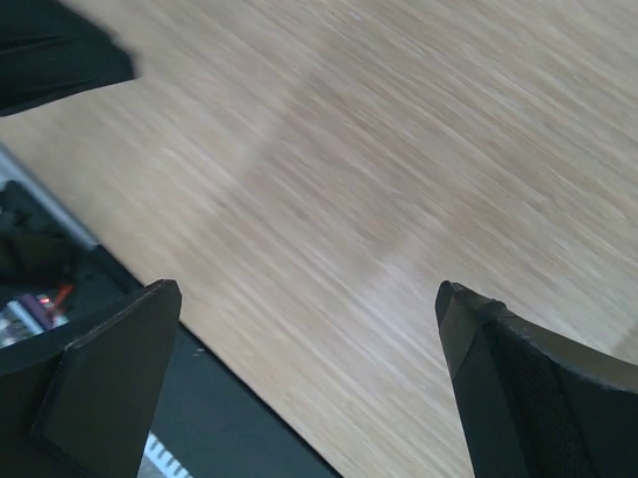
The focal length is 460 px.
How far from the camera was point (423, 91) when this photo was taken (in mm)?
361

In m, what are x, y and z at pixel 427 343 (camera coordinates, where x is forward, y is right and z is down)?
(0.366, 0.087, 0.084)

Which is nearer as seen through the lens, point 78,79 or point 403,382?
point 78,79

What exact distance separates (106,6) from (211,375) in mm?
377

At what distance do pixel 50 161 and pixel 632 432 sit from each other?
1.758ft

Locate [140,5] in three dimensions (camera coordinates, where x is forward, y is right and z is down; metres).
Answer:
(0.435, -0.173, -0.227)

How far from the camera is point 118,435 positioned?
10.5 centimetres

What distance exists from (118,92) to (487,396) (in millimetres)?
451

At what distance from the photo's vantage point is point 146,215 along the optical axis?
441 mm

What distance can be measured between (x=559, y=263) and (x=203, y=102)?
329 mm

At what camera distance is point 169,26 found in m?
0.426

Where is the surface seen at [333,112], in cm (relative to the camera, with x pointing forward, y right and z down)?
(38.3, 1.2, -10.6)

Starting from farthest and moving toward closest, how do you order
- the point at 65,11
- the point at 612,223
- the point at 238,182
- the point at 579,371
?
the point at 238,182
the point at 612,223
the point at 65,11
the point at 579,371

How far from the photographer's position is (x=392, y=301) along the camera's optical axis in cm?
37.3

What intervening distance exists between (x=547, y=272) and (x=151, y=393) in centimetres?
30.4

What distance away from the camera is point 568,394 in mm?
76

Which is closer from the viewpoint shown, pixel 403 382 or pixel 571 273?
pixel 571 273

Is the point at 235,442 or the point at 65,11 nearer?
the point at 65,11

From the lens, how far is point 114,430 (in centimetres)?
10.4

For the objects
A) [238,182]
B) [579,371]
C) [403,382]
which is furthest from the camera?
[238,182]

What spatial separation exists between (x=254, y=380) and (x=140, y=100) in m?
0.289

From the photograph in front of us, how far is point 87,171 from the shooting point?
460 millimetres

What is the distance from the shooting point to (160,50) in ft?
1.411
